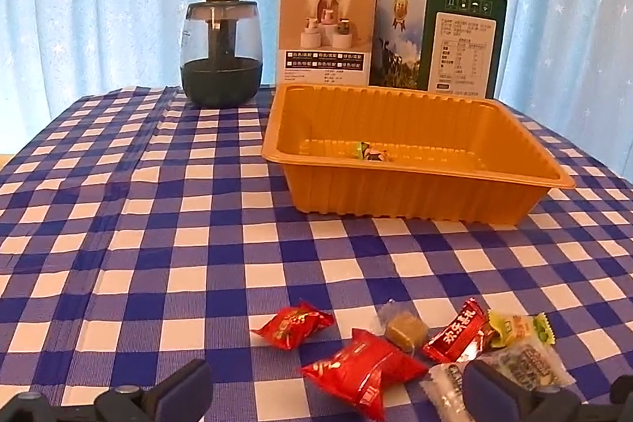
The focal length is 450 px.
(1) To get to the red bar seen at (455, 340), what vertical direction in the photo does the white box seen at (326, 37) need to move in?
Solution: down
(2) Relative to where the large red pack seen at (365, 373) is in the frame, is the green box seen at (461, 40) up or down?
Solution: up
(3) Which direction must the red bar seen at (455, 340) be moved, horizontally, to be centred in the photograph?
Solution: left
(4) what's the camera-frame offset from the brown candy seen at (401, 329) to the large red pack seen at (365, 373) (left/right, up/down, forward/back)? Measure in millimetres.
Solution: left 25, then down 13, then back 53
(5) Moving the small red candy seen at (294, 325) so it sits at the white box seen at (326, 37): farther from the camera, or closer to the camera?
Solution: farther
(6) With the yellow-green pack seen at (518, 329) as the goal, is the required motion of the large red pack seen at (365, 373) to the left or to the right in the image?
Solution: right
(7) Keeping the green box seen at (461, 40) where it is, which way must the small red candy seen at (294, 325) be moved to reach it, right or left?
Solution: right
